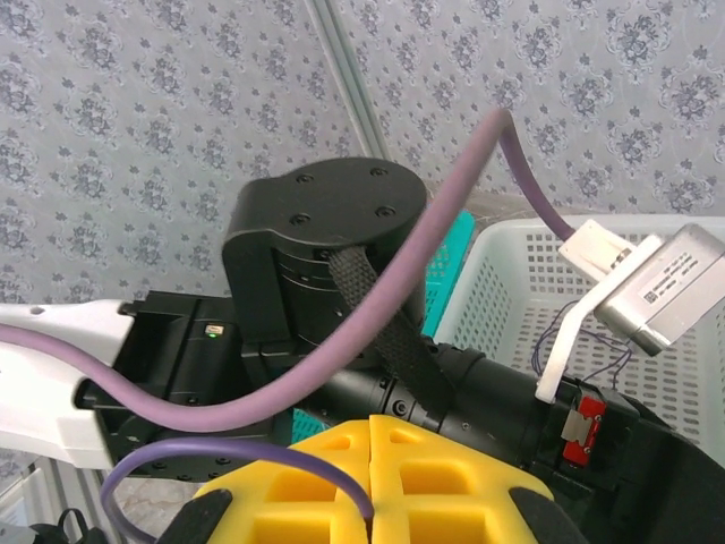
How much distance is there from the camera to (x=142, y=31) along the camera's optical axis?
0.600 m

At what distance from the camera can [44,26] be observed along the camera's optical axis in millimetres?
534

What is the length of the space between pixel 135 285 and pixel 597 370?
648 mm

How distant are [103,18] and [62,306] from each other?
0.544 metres

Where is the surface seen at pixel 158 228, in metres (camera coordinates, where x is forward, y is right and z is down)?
(0.688, -0.322, -0.069)

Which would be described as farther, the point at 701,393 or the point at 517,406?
the point at 701,393

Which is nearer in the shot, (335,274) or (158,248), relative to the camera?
(335,274)

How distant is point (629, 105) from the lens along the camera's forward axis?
52.1cm

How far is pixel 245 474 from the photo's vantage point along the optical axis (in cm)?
6.9

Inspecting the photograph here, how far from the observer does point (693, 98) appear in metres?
0.471

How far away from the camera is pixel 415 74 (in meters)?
0.725

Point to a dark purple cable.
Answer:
[228, 448]

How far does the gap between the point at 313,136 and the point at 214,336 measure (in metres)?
0.696

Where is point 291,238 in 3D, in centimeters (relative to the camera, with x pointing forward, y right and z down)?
(13.1, -2.1, -1.0)

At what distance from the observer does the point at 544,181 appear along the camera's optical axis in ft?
2.247

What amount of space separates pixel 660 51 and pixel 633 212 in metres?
0.218

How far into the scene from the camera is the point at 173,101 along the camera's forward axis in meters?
0.651

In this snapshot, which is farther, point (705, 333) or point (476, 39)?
point (476, 39)
